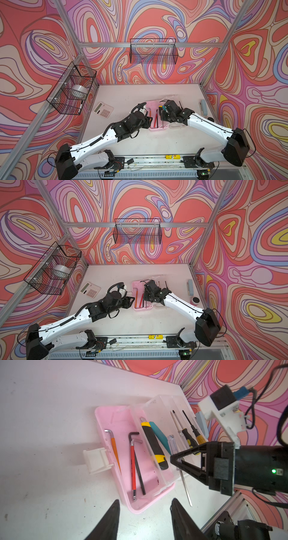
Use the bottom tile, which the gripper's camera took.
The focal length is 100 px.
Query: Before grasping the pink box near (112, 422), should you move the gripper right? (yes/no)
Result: no
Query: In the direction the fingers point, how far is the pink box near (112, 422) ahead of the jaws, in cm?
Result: That'd be 28.7 centimetres.
